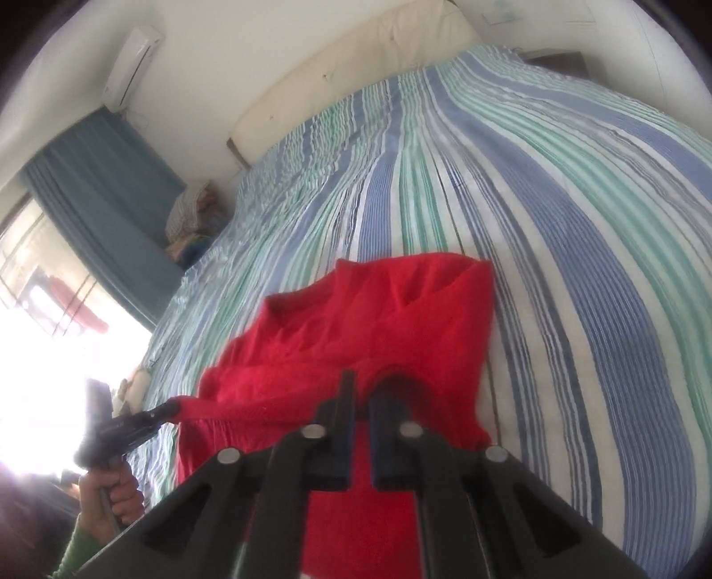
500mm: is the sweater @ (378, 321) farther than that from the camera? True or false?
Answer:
False.
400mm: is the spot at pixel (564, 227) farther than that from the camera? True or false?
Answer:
False.
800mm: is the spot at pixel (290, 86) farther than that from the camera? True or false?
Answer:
True.
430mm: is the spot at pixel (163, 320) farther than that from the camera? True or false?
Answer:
True.
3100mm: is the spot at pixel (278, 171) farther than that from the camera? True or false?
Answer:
False.
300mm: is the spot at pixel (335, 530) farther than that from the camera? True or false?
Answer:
False.
